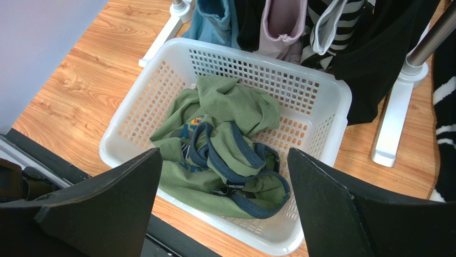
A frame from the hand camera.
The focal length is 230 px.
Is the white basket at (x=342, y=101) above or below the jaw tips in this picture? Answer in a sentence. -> In the picture, the white basket at (x=342, y=101) is above the jaw tips.
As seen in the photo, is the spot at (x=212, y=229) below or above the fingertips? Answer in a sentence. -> The spot at (x=212, y=229) appears below the fingertips in the photo.
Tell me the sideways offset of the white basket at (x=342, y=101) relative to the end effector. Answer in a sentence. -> The arm's lateral step to align the jaws with the white basket at (x=342, y=101) is 167 mm to the right.
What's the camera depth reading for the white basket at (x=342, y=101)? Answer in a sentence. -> The depth of the white basket at (x=342, y=101) is 323 mm.
